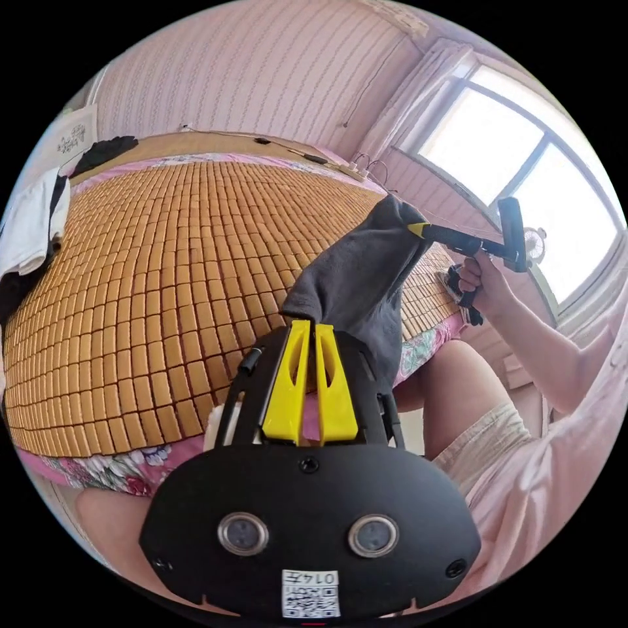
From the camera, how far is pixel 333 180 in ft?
2.497

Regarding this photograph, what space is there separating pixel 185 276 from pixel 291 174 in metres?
0.653

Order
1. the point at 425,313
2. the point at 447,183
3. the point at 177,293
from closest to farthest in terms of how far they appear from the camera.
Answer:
the point at 177,293 → the point at 425,313 → the point at 447,183

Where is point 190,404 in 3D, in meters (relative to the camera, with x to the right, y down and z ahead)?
(-0.141, 0.095, 0.164)

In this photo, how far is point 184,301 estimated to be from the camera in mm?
220

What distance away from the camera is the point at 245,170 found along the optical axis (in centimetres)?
51.4

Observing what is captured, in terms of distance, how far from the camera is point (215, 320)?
0.740 feet

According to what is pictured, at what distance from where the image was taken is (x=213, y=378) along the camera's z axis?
0.191 metres

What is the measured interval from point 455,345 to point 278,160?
106.0cm

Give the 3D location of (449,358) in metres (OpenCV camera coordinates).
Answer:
(0.345, 0.100, 0.394)

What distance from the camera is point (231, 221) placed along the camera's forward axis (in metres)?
0.338

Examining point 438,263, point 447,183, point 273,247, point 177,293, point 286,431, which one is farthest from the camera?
point 447,183

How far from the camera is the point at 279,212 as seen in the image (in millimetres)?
418

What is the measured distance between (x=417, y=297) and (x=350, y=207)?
42.9cm

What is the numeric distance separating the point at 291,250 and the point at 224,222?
0.523 feet

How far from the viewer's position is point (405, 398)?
483 mm

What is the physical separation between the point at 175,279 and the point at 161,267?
0.137 feet

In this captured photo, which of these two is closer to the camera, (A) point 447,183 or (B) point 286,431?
(B) point 286,431

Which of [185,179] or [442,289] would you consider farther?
[442,289]

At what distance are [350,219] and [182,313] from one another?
55.3 centimetres

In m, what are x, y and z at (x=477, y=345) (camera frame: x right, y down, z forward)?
(1.312, 0.208, 1.135)

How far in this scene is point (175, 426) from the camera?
0.480ft

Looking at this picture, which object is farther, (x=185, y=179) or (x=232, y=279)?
(x=185, y=179)
